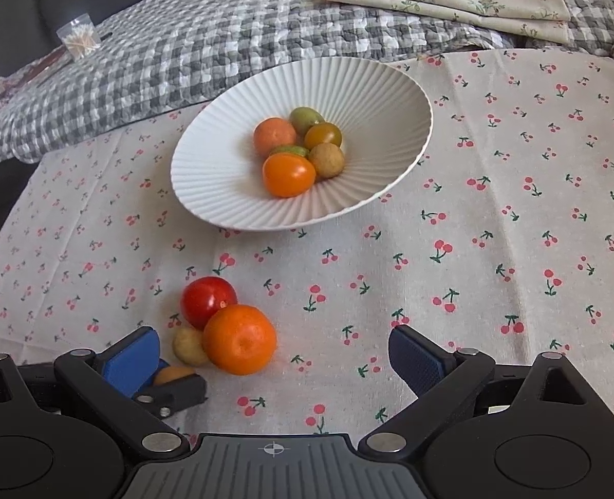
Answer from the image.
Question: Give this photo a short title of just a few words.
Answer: Gripper reaching for colourful fruit

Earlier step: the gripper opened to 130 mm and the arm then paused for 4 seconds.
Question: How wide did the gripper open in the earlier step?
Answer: 130 mm

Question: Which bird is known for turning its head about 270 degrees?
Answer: The owl

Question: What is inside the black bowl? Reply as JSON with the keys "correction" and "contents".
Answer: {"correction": "The bowl is white, not black.", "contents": "small round fruit-like items"}

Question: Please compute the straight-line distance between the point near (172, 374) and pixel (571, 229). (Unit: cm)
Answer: 27.2

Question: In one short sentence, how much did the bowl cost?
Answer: The photo can't tell us what the bowl cost.

